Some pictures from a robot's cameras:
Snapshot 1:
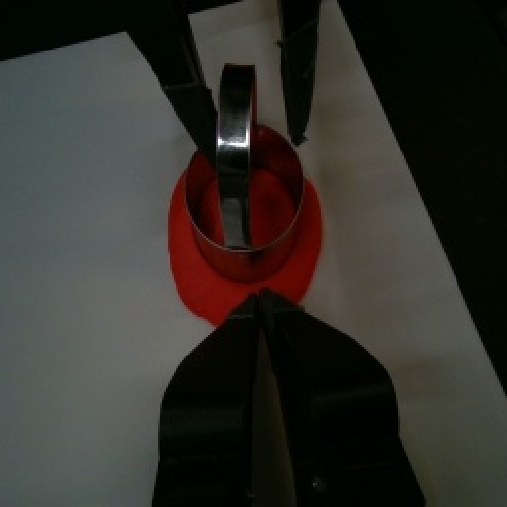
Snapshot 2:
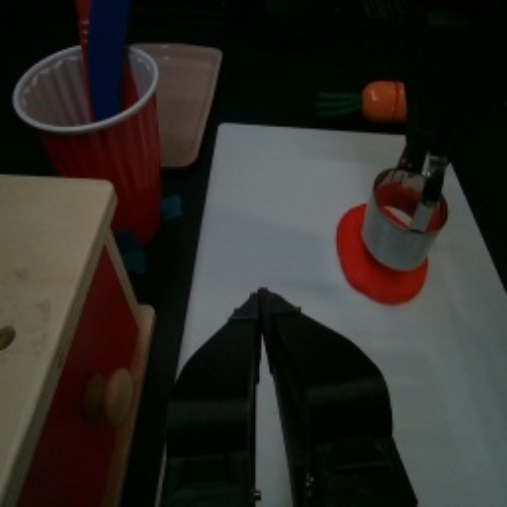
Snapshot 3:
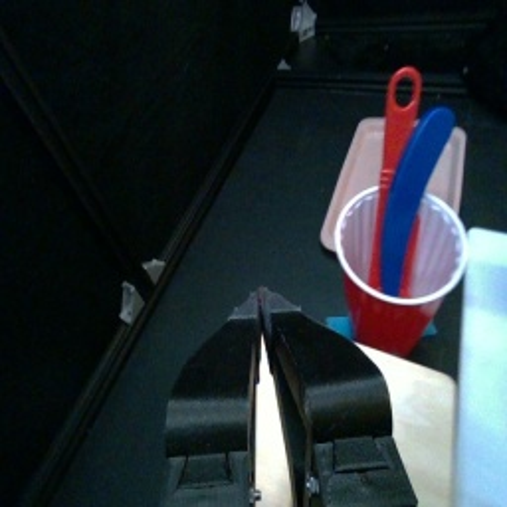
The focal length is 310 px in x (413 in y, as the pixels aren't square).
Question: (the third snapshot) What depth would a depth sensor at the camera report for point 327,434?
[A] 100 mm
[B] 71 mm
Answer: [B] 71 mm

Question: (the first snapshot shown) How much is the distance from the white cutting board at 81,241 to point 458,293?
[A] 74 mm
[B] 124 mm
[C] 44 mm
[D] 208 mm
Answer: [D] 208 mm

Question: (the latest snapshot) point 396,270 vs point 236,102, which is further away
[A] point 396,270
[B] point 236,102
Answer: [B] point 236,102

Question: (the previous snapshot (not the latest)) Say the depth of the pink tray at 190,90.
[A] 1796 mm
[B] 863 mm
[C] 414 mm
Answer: [C] 414 mm

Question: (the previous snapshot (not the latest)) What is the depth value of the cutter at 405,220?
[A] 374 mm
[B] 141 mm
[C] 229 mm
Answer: [C] 229 mm

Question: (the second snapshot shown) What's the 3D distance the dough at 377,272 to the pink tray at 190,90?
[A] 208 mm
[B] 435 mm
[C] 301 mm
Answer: [C] 301 mm

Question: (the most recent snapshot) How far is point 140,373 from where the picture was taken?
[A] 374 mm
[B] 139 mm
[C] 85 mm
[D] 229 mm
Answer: [A] 374 mm

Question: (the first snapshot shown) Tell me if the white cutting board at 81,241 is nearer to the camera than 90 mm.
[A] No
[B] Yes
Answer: [A] No

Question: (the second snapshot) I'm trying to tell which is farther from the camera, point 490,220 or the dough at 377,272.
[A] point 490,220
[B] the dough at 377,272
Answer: [A] point 490,220

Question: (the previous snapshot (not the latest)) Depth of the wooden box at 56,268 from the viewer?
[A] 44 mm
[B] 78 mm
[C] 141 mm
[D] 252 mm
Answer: [C] 141 mm

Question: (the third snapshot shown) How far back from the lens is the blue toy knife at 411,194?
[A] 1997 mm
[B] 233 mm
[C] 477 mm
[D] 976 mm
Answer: [B] 233 mm

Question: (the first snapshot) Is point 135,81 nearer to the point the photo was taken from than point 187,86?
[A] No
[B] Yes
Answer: [A] No

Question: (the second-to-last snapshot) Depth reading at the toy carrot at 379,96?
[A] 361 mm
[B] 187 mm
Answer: [A] 361 mm

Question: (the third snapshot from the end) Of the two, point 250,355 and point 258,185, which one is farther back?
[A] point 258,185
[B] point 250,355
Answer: [A] point 258,185

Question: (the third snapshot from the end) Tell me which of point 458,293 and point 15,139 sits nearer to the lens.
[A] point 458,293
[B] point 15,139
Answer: [A] point 458,293

